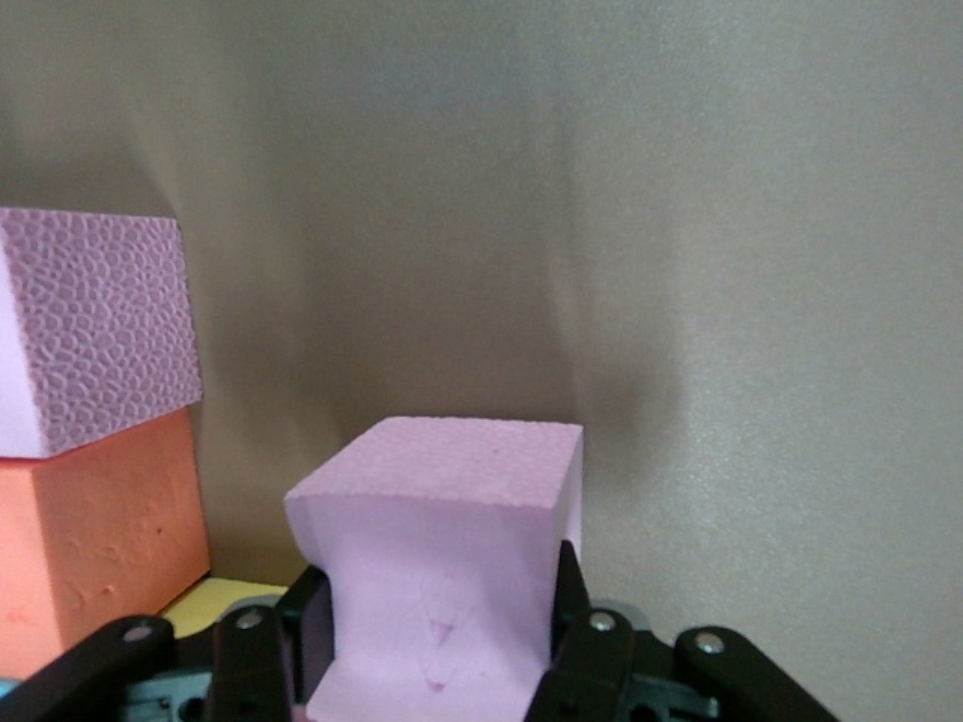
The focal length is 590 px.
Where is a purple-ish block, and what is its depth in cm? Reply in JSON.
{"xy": [98, 352], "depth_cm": 15.4}
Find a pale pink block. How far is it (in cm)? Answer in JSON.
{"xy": [437, 522], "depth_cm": 11.8}
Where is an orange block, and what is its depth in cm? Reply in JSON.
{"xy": [101, 519], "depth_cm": 16.1}
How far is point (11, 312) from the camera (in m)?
0.133
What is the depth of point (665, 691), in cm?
10.4
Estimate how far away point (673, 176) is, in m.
0.155
